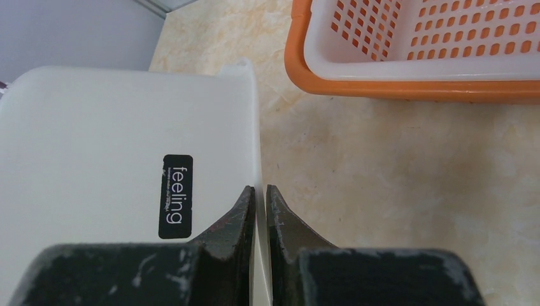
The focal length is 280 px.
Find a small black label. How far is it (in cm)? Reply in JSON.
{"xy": [177, 178], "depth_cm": 15.8}
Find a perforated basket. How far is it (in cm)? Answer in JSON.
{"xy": [377, 39], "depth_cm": 26.5}
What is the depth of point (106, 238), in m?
0.145
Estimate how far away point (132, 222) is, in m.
0.149
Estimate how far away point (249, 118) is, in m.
0.174
